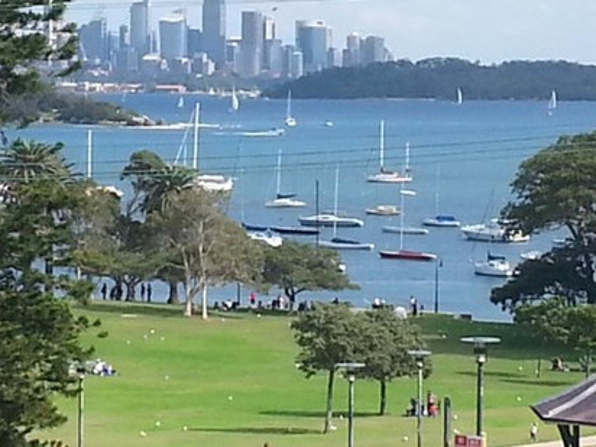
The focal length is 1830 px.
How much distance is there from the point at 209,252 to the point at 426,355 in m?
31.6

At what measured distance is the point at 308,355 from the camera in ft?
166

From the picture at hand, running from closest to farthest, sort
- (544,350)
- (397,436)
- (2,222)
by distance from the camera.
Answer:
(2,222)
(397,436)
(544,350)

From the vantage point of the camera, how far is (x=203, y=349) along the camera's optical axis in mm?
64334

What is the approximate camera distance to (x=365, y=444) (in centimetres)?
4403

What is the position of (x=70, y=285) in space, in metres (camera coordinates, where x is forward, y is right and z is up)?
(31.72, -3.94, -1.08)

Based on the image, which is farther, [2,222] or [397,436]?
[397,436]

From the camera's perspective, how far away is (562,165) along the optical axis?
7303cm

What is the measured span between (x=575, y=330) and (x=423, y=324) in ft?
44.5

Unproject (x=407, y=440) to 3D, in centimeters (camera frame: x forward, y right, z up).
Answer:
(4493, 268, -531)

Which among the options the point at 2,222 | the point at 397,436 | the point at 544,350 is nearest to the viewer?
the point at 2,222

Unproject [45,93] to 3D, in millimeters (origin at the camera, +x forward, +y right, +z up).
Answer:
(33757, -4650, 2398)

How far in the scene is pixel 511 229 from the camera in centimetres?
7713

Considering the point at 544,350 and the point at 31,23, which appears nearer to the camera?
the point at 31,23

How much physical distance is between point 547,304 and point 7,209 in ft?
117

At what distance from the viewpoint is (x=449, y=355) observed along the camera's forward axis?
65776 millimetres

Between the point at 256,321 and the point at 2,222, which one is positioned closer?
the point at 2,222

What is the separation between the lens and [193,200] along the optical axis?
78.6m

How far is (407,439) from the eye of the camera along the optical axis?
4521cm

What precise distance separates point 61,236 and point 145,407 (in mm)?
20819

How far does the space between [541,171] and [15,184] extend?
147 feet

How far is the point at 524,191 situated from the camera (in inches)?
2979

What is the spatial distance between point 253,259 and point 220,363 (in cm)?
1666
